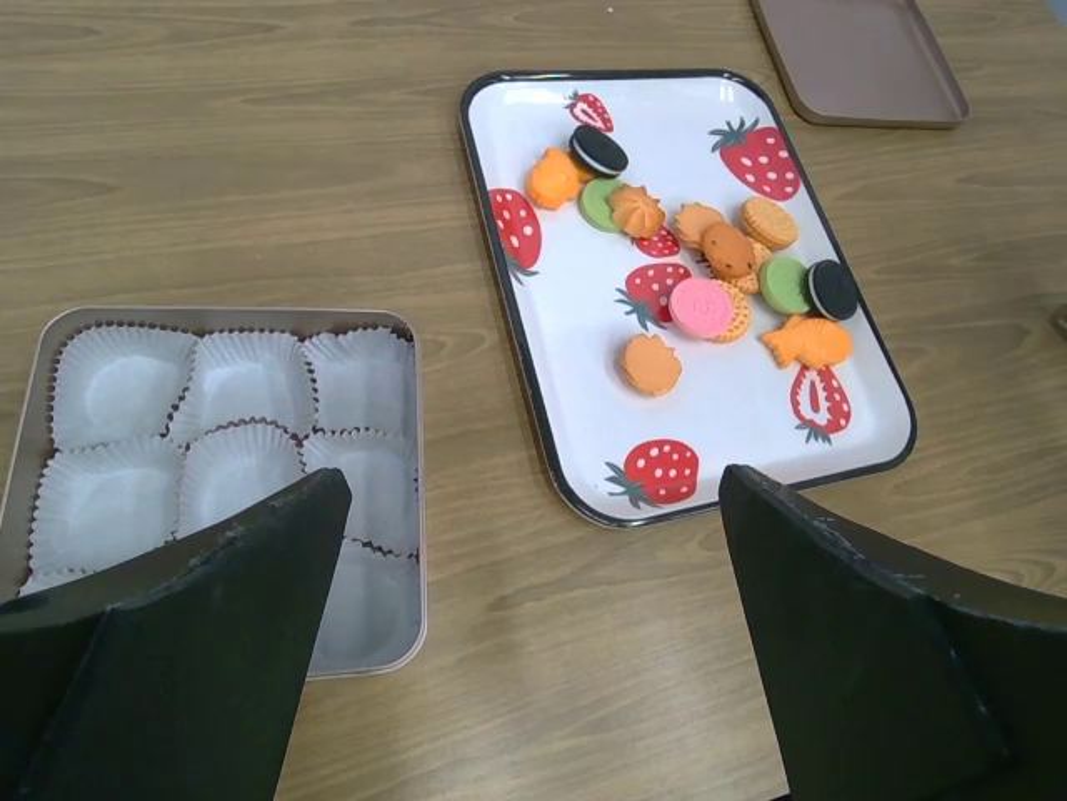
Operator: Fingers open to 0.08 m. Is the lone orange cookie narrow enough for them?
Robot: yes
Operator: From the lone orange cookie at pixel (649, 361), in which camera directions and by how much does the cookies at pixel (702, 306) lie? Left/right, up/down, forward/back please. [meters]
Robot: right by 0.040 / up by 0.039 / forward by 0.021
